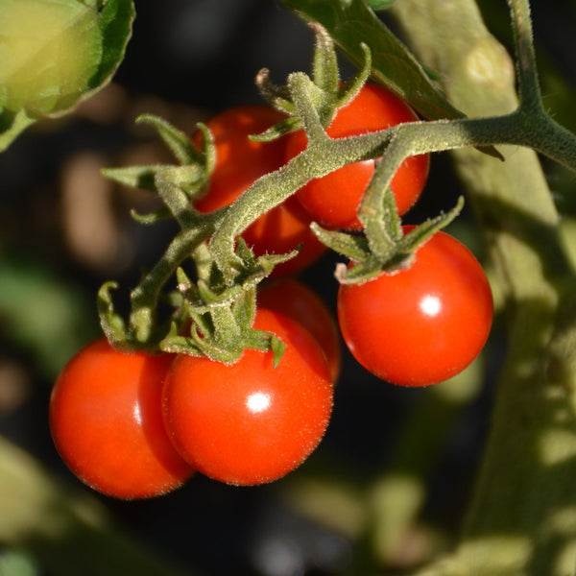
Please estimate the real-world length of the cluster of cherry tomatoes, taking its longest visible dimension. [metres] Somewhere around 0.070 m.
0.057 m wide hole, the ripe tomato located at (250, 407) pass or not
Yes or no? Yes
